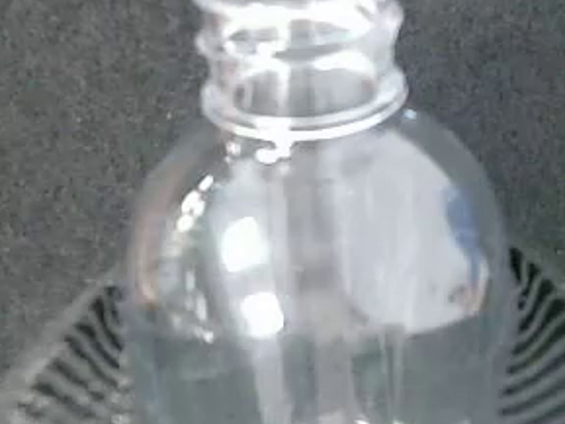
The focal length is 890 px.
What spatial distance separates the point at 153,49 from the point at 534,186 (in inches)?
3.41

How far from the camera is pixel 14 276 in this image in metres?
0.190

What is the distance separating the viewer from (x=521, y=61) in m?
0.183

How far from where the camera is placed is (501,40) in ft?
0.605

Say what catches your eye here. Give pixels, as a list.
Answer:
- uncapped bottle [298,16]

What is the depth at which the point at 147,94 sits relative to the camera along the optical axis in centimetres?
19.2

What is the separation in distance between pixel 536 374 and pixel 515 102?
0.086 meters

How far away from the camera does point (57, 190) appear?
0.628 feet

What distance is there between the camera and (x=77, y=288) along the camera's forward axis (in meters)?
0.187

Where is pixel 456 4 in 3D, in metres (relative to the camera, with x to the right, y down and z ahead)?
(0.038, -0.045, 0.187)

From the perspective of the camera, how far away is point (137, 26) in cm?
19.5

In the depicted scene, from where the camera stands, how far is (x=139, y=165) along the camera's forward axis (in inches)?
7.48

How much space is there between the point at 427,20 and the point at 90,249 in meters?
0.085

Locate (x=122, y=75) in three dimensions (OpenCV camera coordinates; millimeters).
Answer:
(-34, -30, 194)
